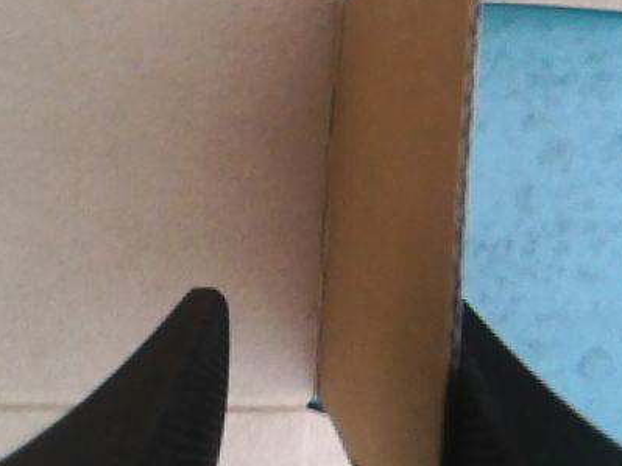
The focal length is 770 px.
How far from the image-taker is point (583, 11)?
179 mm

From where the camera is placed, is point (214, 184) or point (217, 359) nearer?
point (217, 359)

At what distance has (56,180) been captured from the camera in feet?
0.544

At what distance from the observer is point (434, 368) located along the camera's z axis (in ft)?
0.350

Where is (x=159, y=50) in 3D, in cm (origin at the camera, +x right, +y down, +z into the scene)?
(-3.3, -4.0, 16.4)

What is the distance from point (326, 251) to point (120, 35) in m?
0.066

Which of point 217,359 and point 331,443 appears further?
point 331,443

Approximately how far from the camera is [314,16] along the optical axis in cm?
16.8

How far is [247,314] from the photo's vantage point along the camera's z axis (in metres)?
0.179

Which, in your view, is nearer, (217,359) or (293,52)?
(217,359)

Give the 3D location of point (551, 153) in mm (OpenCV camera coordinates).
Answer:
(58, -19, 185)

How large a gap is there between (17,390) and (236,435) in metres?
0.049

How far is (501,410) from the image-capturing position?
0.286 feet

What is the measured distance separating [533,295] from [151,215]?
9.3 cm

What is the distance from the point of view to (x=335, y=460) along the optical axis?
189 mm

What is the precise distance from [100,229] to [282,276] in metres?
0.042

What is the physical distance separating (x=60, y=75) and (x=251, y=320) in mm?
69

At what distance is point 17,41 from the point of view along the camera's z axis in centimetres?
15.9

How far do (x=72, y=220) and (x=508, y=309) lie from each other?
0.340 ft

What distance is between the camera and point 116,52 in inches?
6.41

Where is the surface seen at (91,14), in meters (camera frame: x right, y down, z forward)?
(-0.047, -0.046, 0.161)
